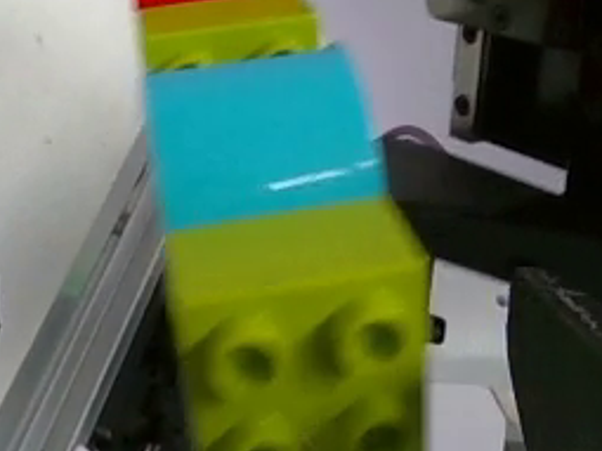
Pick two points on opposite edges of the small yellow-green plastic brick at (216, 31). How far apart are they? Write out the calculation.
Real size ≈ 3.0 cm
Edge pixels: (142, 42), (315, 17)
Apparent size = sqrt((315 - 142)^2 + (42 - 17)^2) = 175 px
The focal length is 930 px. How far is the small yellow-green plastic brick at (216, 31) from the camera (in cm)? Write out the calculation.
Distance from the camera = focal length * real size / apparent size = 930 * 3.0 / 175 = 15.9 cm
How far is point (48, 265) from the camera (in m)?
0.452
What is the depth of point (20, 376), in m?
0.426
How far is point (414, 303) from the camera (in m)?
0.119
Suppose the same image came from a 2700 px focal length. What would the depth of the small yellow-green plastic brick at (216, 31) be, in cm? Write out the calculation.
Distance from the camera = focal length * real size / apparent size = 2700 * 3.0 / 175 = 46.3 cm
